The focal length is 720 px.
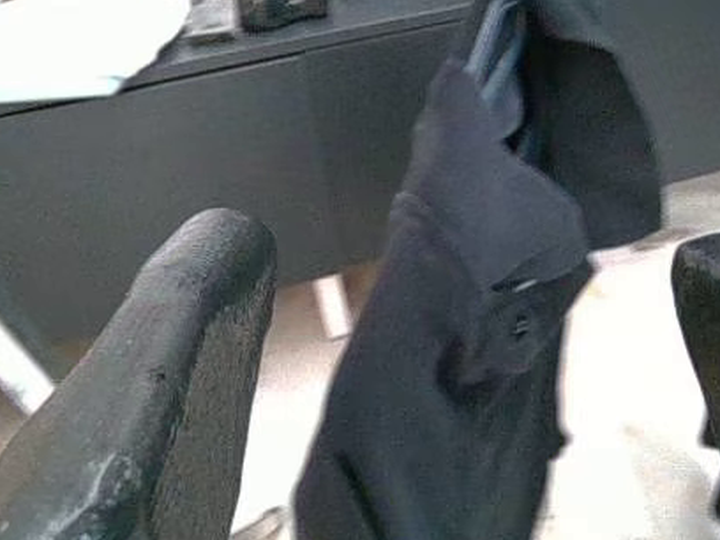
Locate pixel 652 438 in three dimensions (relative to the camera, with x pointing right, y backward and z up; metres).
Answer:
(0.416, -1.004, -0.240)

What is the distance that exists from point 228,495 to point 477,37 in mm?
297

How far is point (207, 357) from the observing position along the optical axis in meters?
0.073

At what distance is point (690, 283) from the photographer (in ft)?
0.305

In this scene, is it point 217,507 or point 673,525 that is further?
point 673,525

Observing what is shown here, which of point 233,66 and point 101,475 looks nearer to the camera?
point 101,475

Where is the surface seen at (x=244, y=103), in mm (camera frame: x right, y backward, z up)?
(-136, -855, 199)

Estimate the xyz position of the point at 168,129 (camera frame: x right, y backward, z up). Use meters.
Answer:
(-0.225, -0.862, 0.167)

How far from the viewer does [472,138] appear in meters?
0.285

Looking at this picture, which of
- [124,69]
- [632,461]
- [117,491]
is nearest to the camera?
[117,491]

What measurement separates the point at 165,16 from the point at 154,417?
82.5cm

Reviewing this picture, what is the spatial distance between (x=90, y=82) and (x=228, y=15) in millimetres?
171

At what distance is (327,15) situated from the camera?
842mm

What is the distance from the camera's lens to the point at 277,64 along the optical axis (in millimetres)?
833

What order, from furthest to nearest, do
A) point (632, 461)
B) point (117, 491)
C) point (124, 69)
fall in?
1. point (632, 461)
2. point (124, 69)
3. point (117, 491)

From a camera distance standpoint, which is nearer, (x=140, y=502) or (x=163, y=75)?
(x=140, y=502)

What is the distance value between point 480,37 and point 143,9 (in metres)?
0.604

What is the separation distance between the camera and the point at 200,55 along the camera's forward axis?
815 millimetres

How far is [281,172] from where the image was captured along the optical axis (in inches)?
36.05

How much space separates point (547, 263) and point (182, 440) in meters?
0.247

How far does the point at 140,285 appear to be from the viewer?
0.272 feet

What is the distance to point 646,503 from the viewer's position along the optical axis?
3.047 feet

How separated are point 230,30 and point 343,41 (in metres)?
0.129
